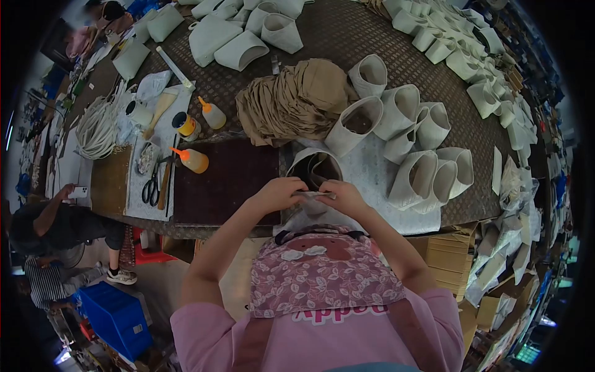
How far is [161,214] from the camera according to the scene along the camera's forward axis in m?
0.618

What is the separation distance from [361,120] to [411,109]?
0.200 meters

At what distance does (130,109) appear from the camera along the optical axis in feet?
1.705

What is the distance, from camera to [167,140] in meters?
0.643

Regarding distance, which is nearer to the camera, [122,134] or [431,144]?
[431,144]

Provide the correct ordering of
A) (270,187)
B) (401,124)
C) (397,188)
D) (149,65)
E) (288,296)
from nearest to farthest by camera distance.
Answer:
1. (288,296)
2. (270,187)
3. (401,124)
4. (397,188)
5. (149,65)

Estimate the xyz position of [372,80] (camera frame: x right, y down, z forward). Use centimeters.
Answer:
(32.6, -45.9, 63.6)

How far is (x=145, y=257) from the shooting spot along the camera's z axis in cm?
97.6

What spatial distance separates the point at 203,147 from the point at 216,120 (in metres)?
0.103

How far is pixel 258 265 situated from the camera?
0.292m

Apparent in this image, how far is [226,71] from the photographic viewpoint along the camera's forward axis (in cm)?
67.3

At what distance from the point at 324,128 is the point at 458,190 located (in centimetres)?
54.6

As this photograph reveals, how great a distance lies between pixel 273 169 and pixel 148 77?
855 mm

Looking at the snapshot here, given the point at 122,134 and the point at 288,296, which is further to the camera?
the point at 122,134

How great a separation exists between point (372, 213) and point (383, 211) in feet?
0.806

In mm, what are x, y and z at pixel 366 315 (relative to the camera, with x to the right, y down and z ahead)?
(94, 156, 192)

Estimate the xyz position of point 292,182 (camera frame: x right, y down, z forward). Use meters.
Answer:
(-0.001, -0.024, 0.452)

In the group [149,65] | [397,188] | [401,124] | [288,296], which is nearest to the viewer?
[288,296]

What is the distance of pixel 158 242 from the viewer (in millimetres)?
1347

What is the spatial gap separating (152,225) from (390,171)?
0.950m

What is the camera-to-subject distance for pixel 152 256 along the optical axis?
1089mm

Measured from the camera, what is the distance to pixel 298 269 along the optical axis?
255mm

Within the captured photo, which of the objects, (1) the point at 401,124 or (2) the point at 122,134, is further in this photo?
(2) the point at 122,134
